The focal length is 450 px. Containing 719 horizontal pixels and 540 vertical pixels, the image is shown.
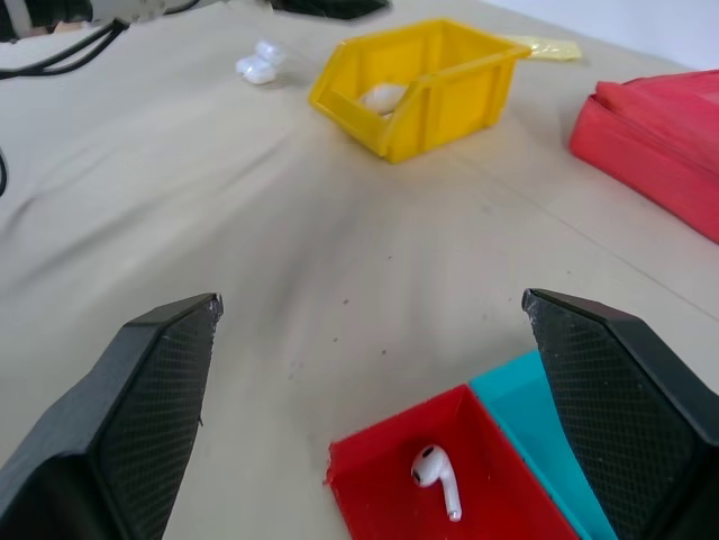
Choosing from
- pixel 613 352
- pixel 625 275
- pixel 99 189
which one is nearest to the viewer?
pixel 613 352

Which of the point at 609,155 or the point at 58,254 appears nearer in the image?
the point at 58,254

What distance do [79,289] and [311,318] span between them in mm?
165

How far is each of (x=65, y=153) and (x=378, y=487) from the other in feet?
1.40

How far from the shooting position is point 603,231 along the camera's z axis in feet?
1.15

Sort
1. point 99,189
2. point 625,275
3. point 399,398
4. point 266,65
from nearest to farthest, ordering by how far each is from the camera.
point 399,398 < point 625,275 < point 99,189 < point 266,65

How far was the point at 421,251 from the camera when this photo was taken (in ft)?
1.09

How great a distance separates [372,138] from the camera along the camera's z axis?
0.40m

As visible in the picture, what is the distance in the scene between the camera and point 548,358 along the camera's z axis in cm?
9.3

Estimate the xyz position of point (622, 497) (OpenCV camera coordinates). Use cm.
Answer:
(4.2, 3.5, 6.8)

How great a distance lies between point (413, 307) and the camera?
0.29 metres

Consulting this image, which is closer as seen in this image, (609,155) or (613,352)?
(613,352)

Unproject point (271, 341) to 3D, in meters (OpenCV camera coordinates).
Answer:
(-0.050, 0.045, 0.275)

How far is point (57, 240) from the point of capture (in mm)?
343

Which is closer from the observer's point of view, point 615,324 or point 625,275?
point 615,324

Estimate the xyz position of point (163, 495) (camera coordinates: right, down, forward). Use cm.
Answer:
(-3.0, 3.6, 6.9)

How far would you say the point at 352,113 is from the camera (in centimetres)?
41.5

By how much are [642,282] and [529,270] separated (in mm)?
77

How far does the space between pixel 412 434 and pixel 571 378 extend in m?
0.15

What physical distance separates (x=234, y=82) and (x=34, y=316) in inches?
14.62

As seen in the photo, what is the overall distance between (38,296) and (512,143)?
42.7 cm

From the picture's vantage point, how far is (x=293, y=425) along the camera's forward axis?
0.24m

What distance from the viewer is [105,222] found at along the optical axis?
35.8 centimetres
